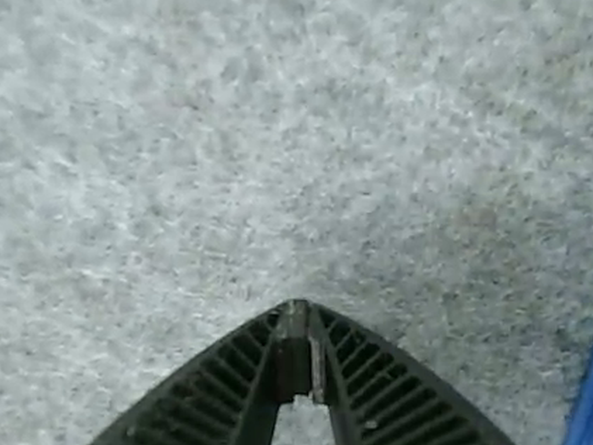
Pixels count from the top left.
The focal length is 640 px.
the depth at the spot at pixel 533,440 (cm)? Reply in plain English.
In camera coordinates, the spot at pixel 533,440 has a depth of 12.9 centimeters.
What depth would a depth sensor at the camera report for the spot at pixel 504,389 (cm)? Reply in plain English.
From where the picture was taken, the spot at pixel 504,389 is about 12.6 centimeters away.
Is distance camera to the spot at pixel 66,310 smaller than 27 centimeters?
Yes.
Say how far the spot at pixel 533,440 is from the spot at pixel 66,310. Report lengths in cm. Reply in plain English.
A straight line from the spot at pixel 533,440 to the spot at pixel 66,310 would be 9.7 centimeters long.
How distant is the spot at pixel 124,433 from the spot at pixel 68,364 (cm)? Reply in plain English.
The distance separating the spot at pixel 68,364 and the spot at pixel 124,433 is roughly 5.5 centimeters.
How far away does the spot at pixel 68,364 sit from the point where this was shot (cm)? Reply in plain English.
The spot at pixel 68,364 sits 13.6 centimeters from the camera.
